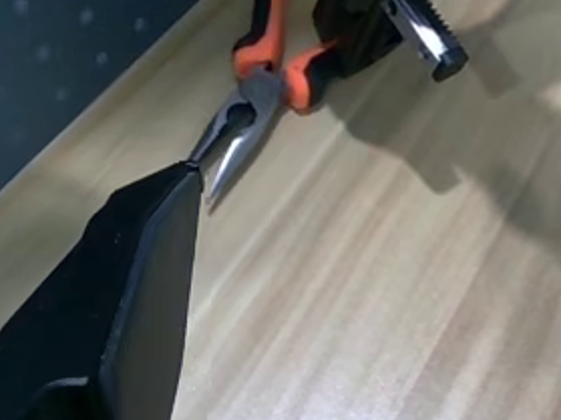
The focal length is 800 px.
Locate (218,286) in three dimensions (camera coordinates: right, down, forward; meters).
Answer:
(-0.023, 0.029, 0.314)

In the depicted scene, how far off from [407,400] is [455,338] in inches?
1.18

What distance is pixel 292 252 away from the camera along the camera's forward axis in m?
0.318

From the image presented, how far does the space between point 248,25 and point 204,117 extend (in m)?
0.058

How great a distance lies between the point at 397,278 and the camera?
0.308 meters

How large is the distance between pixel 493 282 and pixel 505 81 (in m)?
0.105

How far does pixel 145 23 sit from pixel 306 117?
0.082 meters

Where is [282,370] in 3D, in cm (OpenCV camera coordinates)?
(0.2, 5.8, 29.3)

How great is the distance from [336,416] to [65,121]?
0.538 ft

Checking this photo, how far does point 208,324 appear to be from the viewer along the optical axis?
1.001ft

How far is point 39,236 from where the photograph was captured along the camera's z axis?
323 mm

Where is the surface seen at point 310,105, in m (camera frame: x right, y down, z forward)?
(0.014, -0.047, 0.353)

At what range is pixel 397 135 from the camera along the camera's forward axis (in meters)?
0.344

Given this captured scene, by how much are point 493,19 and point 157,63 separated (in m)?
0.164

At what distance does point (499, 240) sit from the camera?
31.1cm

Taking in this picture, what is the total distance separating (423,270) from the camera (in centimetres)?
30.8

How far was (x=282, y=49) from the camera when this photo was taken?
368 millimetres

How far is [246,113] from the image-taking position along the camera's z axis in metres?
0.343
